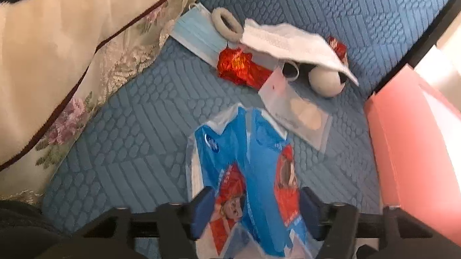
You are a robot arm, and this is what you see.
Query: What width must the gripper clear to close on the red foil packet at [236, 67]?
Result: 7.1 cm.
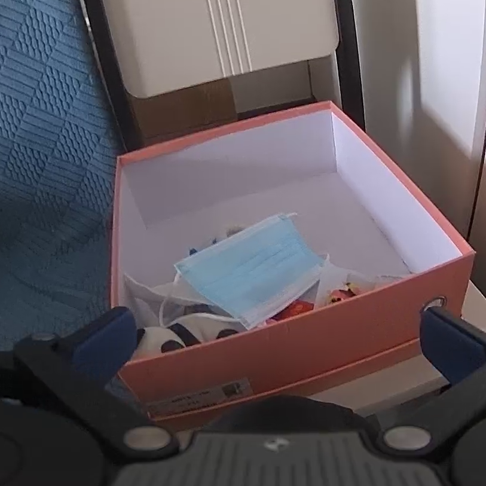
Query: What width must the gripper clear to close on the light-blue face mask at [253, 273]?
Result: 9.2 cm.
